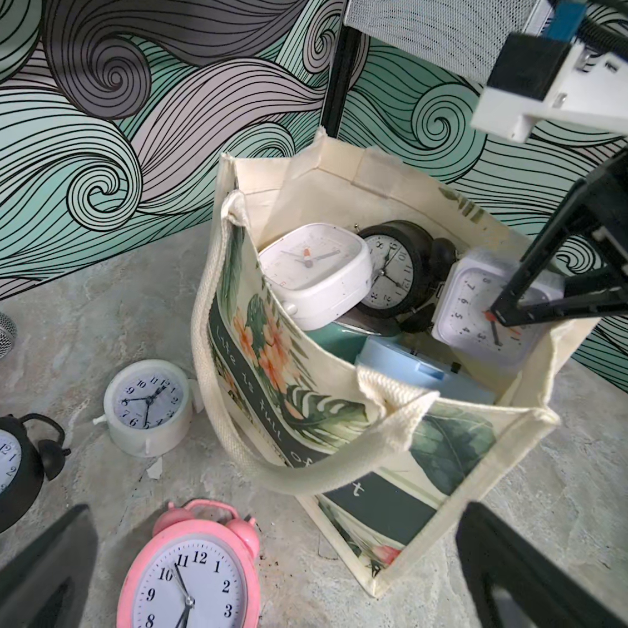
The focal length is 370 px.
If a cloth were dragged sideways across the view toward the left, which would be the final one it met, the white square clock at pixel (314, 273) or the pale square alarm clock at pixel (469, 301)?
the white square clock
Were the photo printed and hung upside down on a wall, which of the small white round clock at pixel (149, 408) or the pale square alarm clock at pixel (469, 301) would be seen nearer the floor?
the pale square alarm clock
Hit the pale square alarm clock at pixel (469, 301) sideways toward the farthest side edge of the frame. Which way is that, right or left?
left
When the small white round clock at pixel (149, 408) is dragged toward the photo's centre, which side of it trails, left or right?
left
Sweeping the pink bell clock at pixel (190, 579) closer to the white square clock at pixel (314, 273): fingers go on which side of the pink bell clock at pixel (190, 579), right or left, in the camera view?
left
